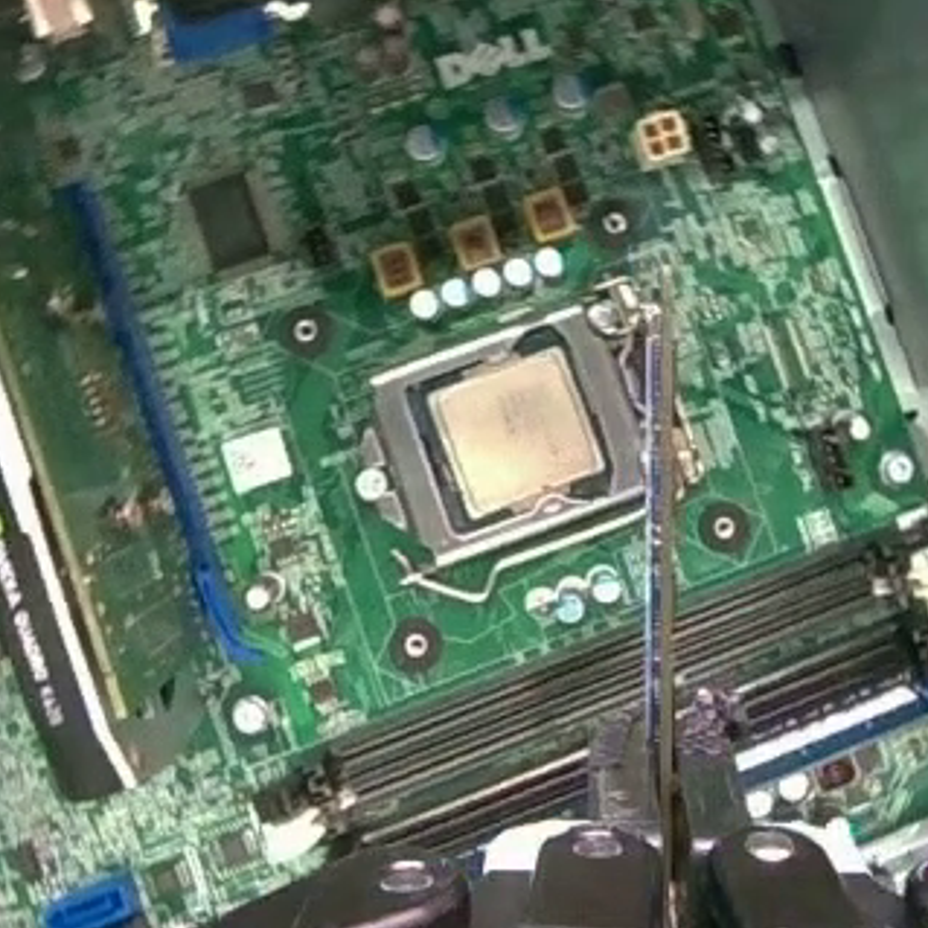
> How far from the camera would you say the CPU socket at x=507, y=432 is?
The depth is 0.26 metres.
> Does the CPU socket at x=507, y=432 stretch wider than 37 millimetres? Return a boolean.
True
